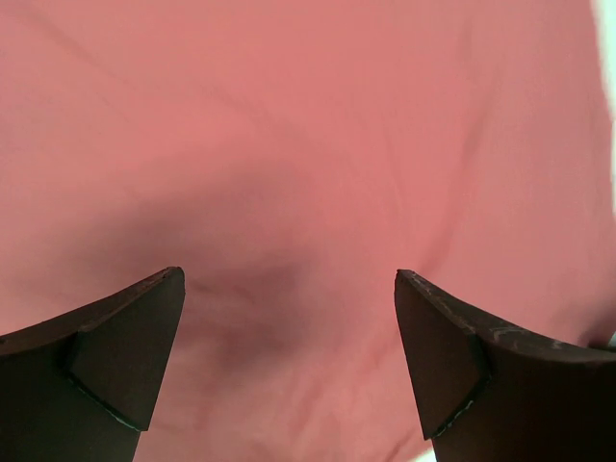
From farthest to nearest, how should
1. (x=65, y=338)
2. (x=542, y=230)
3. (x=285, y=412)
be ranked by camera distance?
1. (x=542, y=230)
2. (x=285, y=412)
3. (x=65, y=338)

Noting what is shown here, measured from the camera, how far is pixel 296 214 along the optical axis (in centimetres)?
24.3

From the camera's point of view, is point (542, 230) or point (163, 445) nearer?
point (163, 445)

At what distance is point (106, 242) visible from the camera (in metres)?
0.210

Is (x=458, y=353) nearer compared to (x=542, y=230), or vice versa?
(x=458, y=353)

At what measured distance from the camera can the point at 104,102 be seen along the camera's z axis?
7.73 inches

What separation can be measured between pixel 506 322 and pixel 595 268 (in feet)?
1.121

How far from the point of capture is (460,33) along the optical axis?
255 mm

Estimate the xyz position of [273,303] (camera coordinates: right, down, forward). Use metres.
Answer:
(-0.018, 0.046, 0.250)

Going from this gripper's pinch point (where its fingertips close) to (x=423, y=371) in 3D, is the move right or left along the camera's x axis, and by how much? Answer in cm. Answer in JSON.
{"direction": "right", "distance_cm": 4.3}

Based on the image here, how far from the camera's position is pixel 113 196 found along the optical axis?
0.207 m

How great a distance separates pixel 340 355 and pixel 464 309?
18.9 cm

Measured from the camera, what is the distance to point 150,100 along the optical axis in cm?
20.3

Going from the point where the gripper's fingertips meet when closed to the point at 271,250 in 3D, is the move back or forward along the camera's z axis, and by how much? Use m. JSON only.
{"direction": "forward", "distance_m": 0.093}

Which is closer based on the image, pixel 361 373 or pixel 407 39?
pixel 407 39

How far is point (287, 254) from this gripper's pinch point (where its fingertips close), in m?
0.097

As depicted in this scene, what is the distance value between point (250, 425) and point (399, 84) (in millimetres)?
254

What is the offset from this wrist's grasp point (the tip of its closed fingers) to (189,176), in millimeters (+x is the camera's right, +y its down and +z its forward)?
(-59, -50, 68)

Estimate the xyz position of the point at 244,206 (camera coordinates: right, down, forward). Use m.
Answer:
(-0.034, -0.017, 0.231)

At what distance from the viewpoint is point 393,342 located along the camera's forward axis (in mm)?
288

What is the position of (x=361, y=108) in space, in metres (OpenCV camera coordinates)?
(0.039, -0.081, 0.243)

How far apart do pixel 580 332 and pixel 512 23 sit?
28.7cm

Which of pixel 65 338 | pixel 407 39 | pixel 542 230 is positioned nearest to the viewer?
pixel 65 338

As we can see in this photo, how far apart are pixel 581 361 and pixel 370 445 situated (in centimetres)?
28.9

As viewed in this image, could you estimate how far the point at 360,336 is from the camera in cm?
27.7

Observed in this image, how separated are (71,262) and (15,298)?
0.034 metres

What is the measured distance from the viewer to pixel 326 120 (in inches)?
9.32
